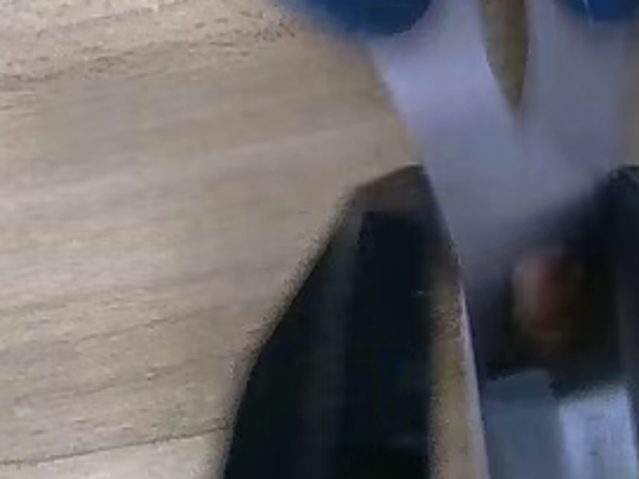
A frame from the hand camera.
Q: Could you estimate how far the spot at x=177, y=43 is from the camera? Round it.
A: Roughly 12 centimeters
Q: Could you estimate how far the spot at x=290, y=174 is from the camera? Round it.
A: Roughly 12 centimeters
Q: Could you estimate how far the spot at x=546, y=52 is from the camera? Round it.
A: Roughly 10 centimeters
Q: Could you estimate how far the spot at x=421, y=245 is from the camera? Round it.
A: Roughly 9 centimeters
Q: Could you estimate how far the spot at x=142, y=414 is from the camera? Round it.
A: Roughly 12 centimeters
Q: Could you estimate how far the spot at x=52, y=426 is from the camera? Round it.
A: Roughly 12 centimeters
